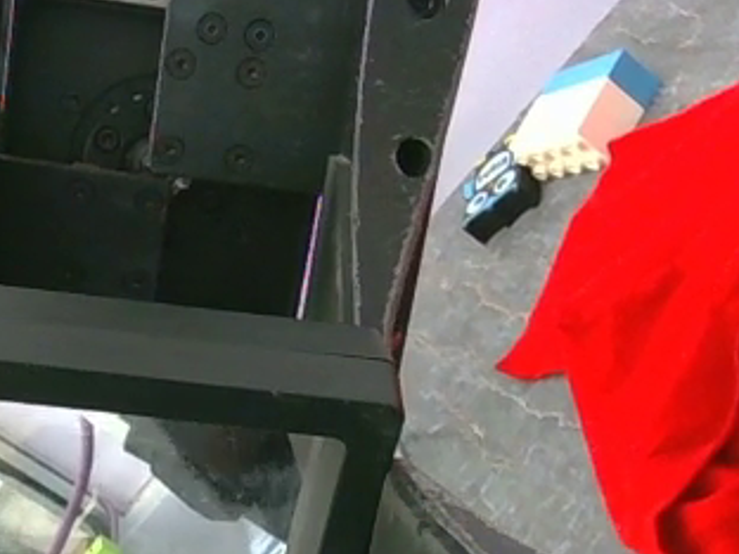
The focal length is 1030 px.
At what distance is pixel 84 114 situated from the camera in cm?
22.0

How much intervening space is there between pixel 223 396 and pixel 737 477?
0.953 feet

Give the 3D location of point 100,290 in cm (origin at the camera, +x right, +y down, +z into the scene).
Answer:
(-5.8, 0.3, 21.7)

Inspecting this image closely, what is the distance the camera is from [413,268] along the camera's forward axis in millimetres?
193

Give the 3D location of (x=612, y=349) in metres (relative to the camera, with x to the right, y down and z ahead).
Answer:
(0.105, 0.034, 0.493)

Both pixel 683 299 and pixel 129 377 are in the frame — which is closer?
pixel 129 377

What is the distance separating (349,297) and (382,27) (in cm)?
5.8

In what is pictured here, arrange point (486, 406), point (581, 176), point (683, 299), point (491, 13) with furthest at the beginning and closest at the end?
point (491, 13)
point (581, 176)
point (486, 406)
point (683, 299)

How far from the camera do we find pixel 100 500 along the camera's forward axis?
0.896 meters

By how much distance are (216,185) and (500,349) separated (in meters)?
0.388

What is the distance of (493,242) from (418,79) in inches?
18.73

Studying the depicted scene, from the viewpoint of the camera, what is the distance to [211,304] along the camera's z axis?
0.749 ft

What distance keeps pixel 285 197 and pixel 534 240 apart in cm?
43.0

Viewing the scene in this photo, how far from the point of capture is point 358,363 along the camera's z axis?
0.136 m

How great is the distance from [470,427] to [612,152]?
0.175 meters

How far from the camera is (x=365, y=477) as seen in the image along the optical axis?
13.4cm

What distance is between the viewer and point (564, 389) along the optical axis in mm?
525

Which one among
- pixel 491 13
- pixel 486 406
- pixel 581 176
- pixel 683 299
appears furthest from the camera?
pixel 491 13

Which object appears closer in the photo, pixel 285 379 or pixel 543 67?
pixel 285 379

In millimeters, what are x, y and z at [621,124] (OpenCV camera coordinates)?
(136, -84, 630)

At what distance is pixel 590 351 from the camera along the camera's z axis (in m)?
0.504

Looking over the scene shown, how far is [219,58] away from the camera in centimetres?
21.2
